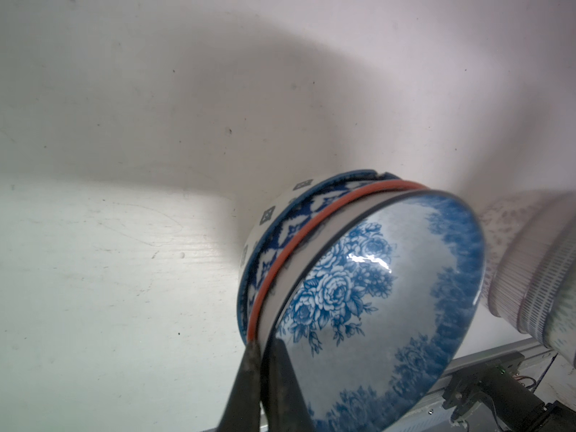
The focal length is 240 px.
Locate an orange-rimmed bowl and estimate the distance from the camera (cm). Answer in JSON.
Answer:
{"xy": [286, 254], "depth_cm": 8.9}

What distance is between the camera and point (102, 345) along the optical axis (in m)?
0.146

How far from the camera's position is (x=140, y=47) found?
105 millimetres

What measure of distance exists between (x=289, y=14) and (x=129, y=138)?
102 millimetres

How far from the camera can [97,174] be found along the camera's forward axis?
11.4cm

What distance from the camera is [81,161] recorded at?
0.109 meters

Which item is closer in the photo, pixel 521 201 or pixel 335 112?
pixel 335 112

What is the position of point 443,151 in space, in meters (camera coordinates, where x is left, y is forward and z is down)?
(-0.128, 0.213, -0.051)

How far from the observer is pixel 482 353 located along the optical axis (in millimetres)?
427

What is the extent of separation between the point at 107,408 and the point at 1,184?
15.6 centimetres

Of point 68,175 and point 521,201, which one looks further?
point 521,201

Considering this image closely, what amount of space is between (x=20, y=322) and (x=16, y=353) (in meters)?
0.021

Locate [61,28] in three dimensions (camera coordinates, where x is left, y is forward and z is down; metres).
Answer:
(0.094, 0.091, -0.073)

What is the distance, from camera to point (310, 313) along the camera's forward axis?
147 mm

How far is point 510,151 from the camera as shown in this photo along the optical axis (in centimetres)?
25.3

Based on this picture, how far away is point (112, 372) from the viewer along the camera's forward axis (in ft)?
0.510

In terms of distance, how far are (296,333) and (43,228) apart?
0.468 ft

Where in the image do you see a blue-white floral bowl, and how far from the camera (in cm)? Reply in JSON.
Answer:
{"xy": [375, 299], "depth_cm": 15.6}

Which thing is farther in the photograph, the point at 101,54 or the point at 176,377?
the point at 176,377
